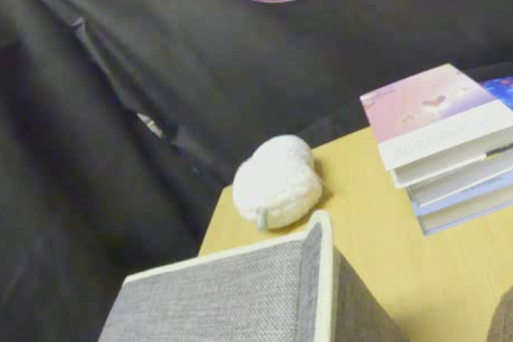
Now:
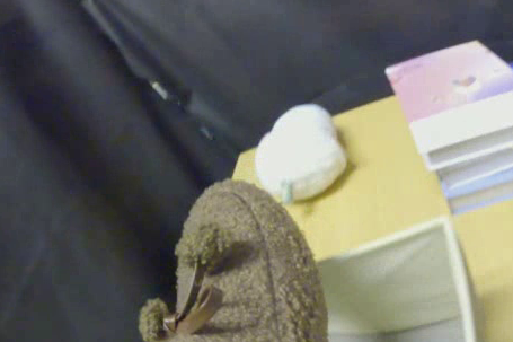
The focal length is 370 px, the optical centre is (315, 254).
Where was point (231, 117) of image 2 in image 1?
[216, 152]
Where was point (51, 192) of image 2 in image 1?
[36, 213]
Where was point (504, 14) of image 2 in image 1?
[478, 35]
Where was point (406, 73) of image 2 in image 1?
[379, 99]
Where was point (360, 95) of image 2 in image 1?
[341, 128]
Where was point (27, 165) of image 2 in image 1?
[15, 185]
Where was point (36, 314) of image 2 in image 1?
[15, 330]
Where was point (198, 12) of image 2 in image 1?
[185, 46]
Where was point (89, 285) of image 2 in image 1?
[68, 306]
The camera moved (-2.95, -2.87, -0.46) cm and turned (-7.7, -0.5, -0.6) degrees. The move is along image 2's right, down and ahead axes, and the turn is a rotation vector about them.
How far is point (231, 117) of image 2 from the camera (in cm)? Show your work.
In image 1: (216, 152)
Lens distortion: too large to triangulate
Depth ≈ 76.9 cm
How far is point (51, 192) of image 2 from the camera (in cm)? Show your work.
In image 1: (36, 213)
Lens distortion: too large to triangulate
Depth ≈ 43.2 cm
